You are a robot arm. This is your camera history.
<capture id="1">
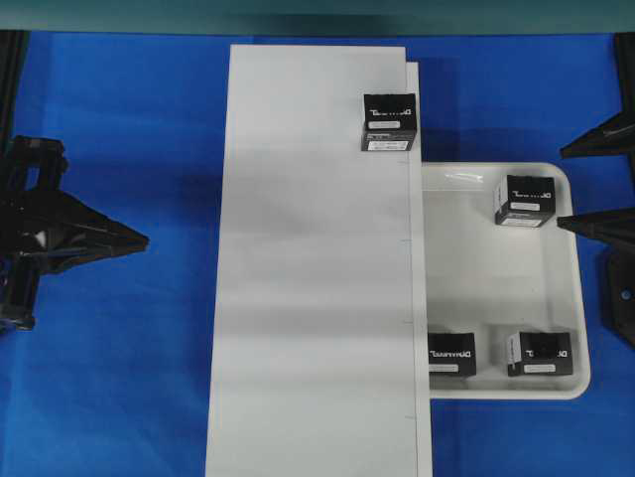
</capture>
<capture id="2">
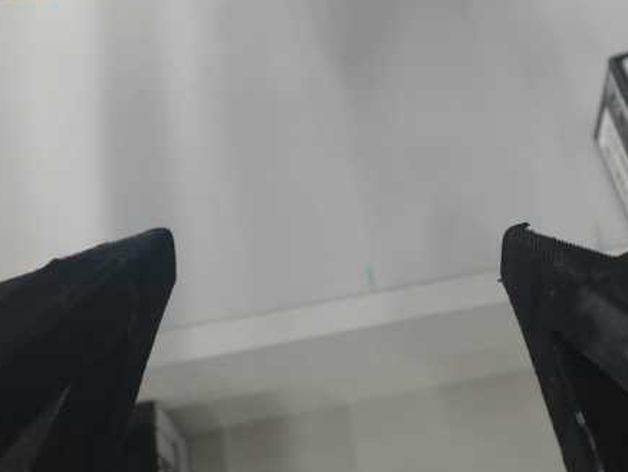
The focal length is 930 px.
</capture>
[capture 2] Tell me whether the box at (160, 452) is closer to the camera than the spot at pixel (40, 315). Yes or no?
no
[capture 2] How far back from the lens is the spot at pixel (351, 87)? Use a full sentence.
The estimated depth of the spot at pixel (351, 87) from the camera is 445 mm.
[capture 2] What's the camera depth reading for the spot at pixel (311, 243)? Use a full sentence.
By my estimate, the spot at pixel (311, 243) is 402 mm from the camera.
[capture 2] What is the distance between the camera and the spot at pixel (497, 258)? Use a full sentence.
From where the picture was taken, the spot at pixel (497, 258) is about 384 mm away.
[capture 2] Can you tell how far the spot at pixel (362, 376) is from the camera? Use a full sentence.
The estimated depth of the spot at pixel (362, 376) from the camera is 417 mm.
